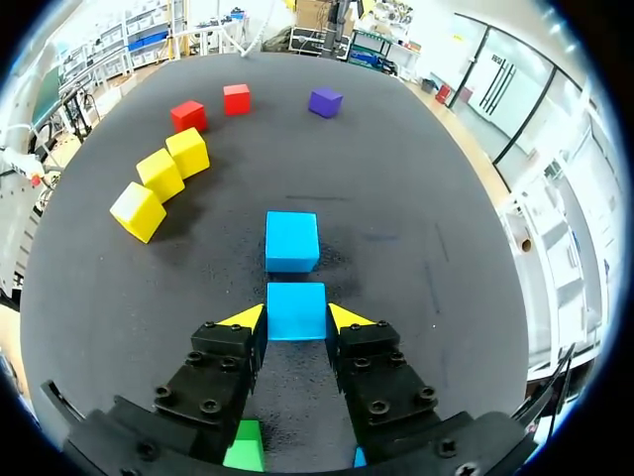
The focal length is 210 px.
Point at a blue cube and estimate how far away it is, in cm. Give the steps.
Location: (295, 310)
Edges: (266, 311), (326, 311)
Size in pixels = 326 - 266 = 60 px
Real size ≈ 2.9 cm
Depth = focal length · real size / size in pixels = 210 · 2.9 / 60 = 10.2 cm
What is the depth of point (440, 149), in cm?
27.1
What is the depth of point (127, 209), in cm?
10.7
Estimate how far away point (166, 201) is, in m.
0.150
